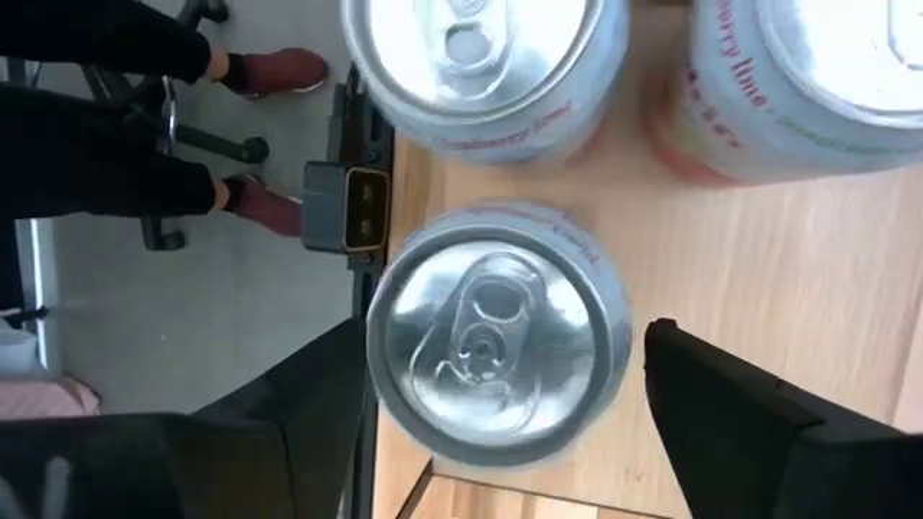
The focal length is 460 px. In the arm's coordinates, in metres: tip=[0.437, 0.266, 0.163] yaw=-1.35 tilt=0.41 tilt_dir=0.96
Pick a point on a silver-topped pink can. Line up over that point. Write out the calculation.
Silver-topped pink can: at (498, 346)
Spot straight below the gripper: (510, 340)
Offset right in the picture ≈ 0.000 m
Offset up in the picture ≈ 0.002 m
Picture right, in the arm's axes = (cos(yaw), sin(yaw)) = (cos(-1.35), sin(-1.35)) = (0.219, -0.976)
Picture up, in the arm's axes = (-sin(yaw), cos(yaw)) = (0.976, 0.219)
Move = offset right × picture right + offset up × picture up = 0.000 × (0.219, -0.976) + 0.002 × (0.976, 0.219) = (0.002, 0.000) m
Target = tip + move = (0.437, 0.266) + (0.002, 0.000) = (0.439, 0.266) m
Distance to move = √(0.002² + 0.000²) = 0.002 m
Lined up to begin with (within 0.02 m)? 0.002 < 0.02, so yes
